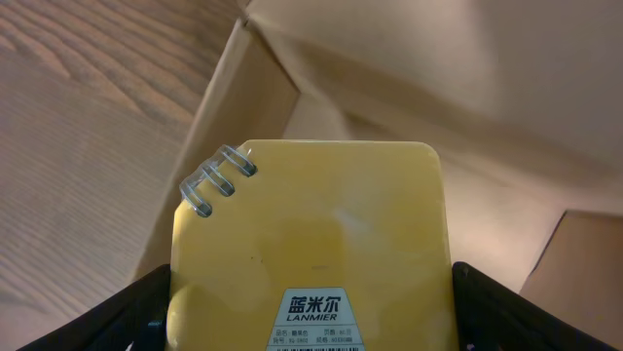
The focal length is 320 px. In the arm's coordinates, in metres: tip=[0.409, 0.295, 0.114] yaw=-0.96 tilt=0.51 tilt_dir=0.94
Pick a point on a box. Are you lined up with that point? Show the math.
Box: pixel (345, 68)
Where the gripper would land: (307, 290)
Offset right in the picture: about 0.009 m
Offset up in the picture: about 0.081 m
Picture right, in the arm's axes = (cos(yaw), sin(yaw)) = (cos(-0.96), sin(-0.96)) = (0.574, -0.819)
Picture up, in the arm's axes = (-sin(yaw), cos(yaw)) = (0.819, 0.574)
Move = offset right * picture right + offset up * picture up = 0.009 * (0.574, -0.819) + 0.081 * (0.819, 0.574) = (0.072, 0.039) m
Target = tip + move = (0.409, 0.295) + (0.072, 0.039) = (0.481, 0.334) m
Distance to move = sqrt(0.072^2 + 0.039^2) = 0.082 m
Lined up (within 0.02 m)? 0.082 >= 0.02, so no
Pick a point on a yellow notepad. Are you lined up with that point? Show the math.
Yellow notepad: pixel (310, 256)
Where the gripper would land: (307, 290)
Offset right in the picture: about 0.003 m
Offset up in the picture: about 0.013 m
Picture right, in the arm's axes = (cos(yaw), sin(yaw)) = (cos(-0.96), sin(-0.96)) = (0.574, -0.819)
Picture up, in the arm's axes = (-sin(yaw), cos(yaw)) = (0.819, 0.574)
Move = offset right * picture right + offset up * picture up = 0.003 * (0.574, -0.819) + 0.013 * (0.819, 0.574) = (0.012, 0.005) m
Target = tip + move = (0.409, 0.295) + (0.012, 0.005) = (0.421, 0.300) m
Distance to move = sqrt(0.012^2 + 0.005^2) = 0.013 m
Lined up (within 0.02 m)? 0.013 < 0.02, so yes
